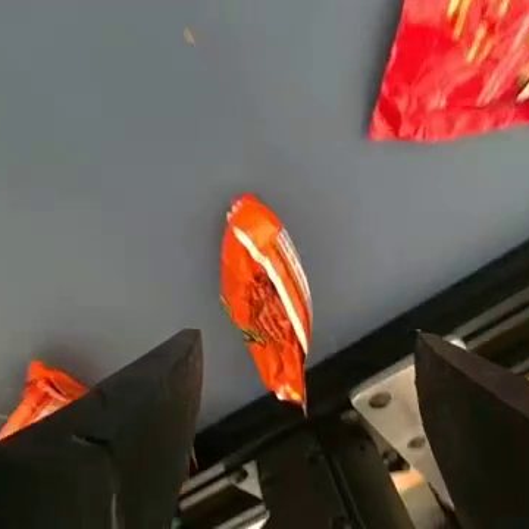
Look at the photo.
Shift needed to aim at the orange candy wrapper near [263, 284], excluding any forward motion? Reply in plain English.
It needs 1.2 centimeters to the left and 0.1 centimeters up.
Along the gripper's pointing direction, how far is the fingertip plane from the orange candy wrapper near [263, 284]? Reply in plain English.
Estimated 3.6 centimeters.
